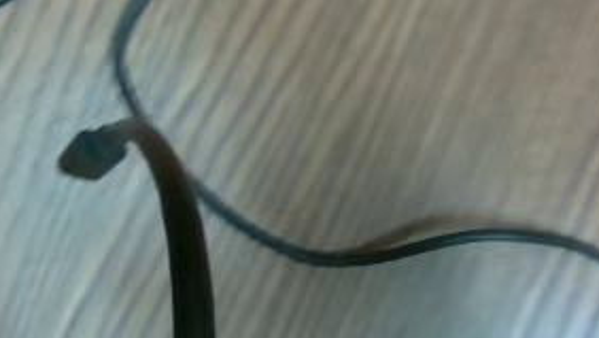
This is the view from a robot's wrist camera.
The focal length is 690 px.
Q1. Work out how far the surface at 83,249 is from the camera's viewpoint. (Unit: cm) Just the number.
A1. 26.3

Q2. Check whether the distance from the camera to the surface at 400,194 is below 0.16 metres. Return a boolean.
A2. false

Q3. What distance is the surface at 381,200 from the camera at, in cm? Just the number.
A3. 27.9

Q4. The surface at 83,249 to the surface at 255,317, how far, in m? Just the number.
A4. 0.073

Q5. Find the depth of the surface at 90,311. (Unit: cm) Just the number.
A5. 26.3

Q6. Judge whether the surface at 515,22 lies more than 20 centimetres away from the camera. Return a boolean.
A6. true

